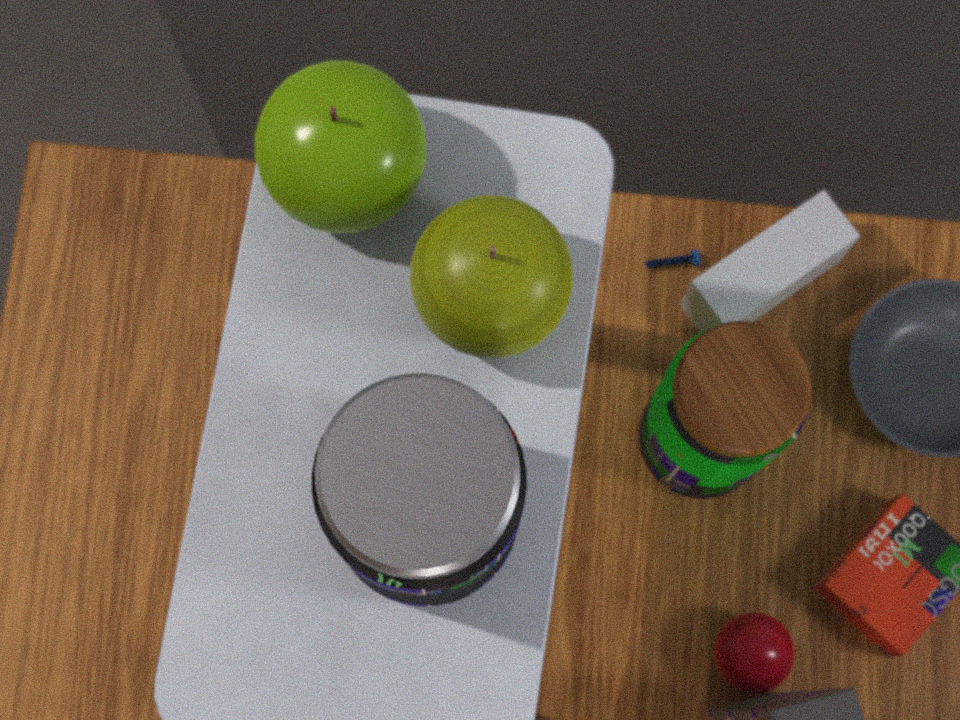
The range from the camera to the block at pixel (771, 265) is 0.878 m.
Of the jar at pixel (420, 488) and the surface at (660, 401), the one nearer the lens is the jar at pixel (420, 488).
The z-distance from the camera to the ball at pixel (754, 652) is 0.842 m.
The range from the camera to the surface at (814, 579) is 0.893 m.
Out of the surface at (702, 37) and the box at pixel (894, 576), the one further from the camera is the surface at (702, 37).
